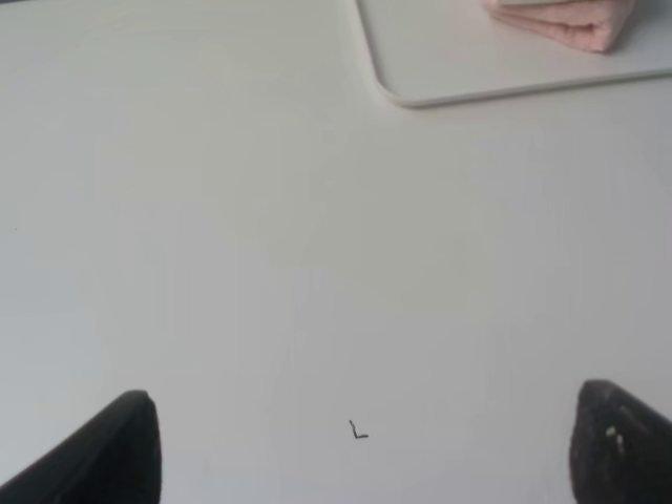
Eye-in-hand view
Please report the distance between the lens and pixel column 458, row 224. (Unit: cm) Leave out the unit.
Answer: 47.2
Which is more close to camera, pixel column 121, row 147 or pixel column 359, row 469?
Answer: pixel column 359, row 469
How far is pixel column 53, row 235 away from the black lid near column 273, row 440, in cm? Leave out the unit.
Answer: can't see any black lid
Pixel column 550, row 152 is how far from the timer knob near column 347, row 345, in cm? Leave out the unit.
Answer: timer knob not visible
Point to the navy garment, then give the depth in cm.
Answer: not in the image
